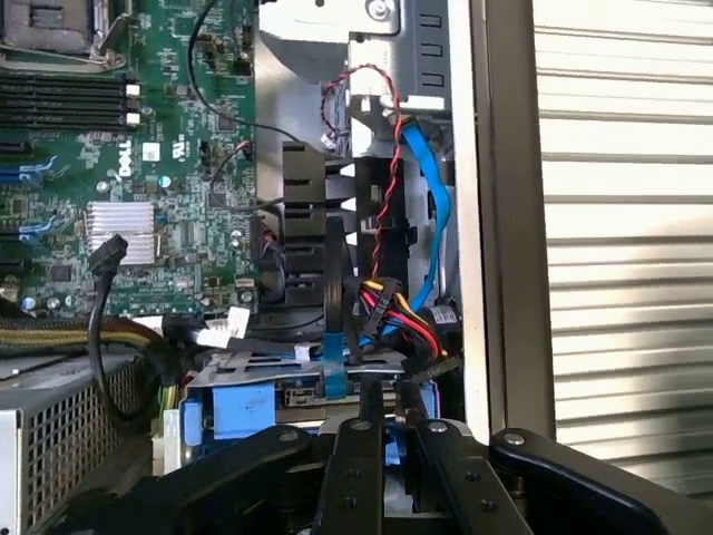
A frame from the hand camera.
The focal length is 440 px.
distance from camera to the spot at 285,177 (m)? Approximately 0.263 meters
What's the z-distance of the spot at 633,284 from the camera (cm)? Approximately 41.8 centimeters
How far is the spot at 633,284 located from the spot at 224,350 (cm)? Approximately 38.0 centimeters
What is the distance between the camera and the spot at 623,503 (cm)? Approximately 8.0 centimeters
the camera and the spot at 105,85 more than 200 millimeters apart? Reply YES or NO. YES
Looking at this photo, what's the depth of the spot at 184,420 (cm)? Approximately 18.6 centimeters
